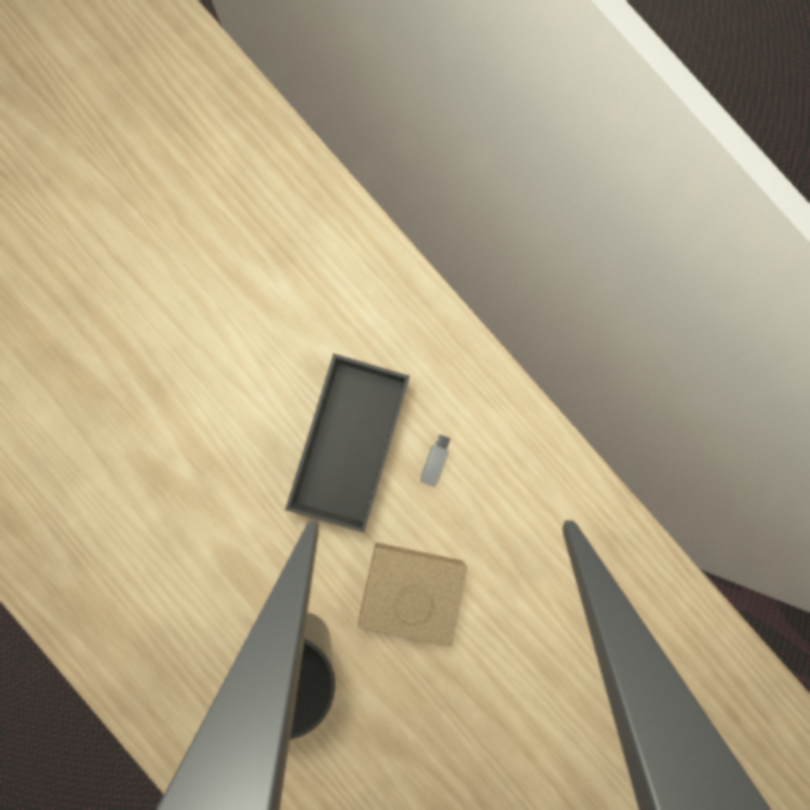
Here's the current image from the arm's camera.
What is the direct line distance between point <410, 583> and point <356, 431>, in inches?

around 5.8 in

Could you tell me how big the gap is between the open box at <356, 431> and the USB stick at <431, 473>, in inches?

around 1.5 in

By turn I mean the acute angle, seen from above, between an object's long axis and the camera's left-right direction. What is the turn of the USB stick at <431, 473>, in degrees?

around 69 degrees

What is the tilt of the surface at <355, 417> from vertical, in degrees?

around 90 degrees

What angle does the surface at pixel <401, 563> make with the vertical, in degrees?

around 90 degrees

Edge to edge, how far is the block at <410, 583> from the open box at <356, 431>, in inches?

around 0.7 in

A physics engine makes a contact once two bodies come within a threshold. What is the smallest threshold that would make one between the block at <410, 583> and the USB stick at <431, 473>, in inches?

around 2.4 in

